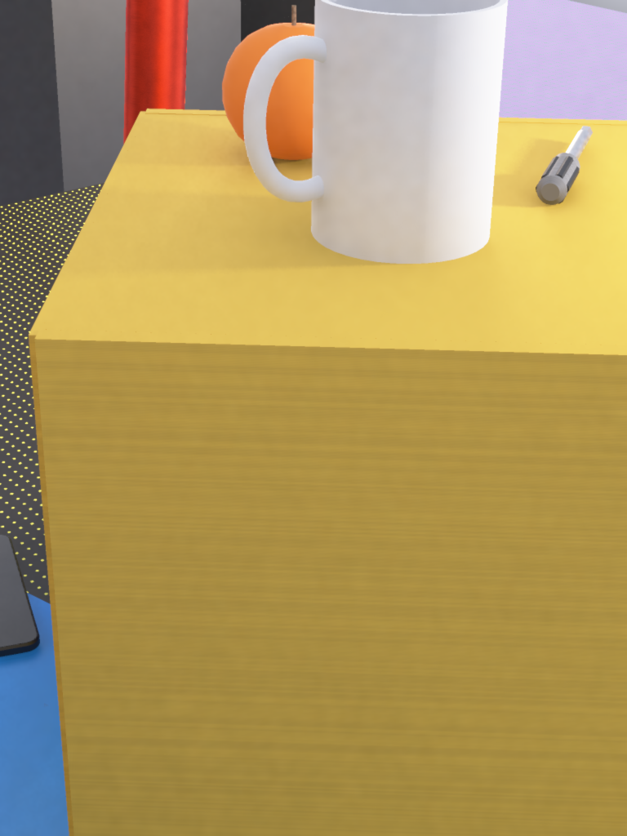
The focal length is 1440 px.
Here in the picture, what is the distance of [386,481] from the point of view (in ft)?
1.973

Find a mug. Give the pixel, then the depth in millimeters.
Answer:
(393, 126), 628 millimeters

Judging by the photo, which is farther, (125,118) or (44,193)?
(44,193)

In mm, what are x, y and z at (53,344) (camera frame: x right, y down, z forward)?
(-104, -30, 577)

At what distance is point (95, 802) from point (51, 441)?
0.195 metres

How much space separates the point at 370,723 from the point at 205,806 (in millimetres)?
93

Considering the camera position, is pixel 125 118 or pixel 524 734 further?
pixel 125 118

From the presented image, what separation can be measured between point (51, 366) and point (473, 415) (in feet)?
0.563

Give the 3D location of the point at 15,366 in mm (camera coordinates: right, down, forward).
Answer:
(-299, -52, 1450)

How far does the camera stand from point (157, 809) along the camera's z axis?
2.256 ft

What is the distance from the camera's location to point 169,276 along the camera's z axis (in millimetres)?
639

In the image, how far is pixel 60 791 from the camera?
903 mm

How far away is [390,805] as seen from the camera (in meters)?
0.682

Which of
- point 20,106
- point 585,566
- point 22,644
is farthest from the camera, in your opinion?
point 20,106

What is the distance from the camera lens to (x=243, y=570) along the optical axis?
2.046ft

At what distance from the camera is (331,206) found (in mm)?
662

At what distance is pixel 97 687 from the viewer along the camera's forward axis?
65.5cm

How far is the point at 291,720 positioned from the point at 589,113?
165.10 inches
